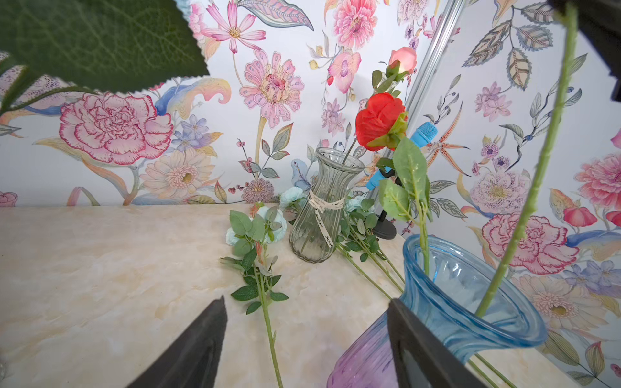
Q: Which way should the wrist camera pan, right or left, to bring the vase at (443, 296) to the middle of the image?
A: right
Q: Using a camera frame where z increases straight out from the lens, is the z value of the red rose at (385, 113) larger than that of the vase?
A: yes
Q: With col = 1 - int(2 * x / width), which index would the vase get, column 0 or column 1?
A: column 0
Q: If the true camera distance of the vase were mistakenly recorded as the distance of the red rose at (385, 113), would the recorded value for the red rose at (385, 113) be too high or too low?
A: too low
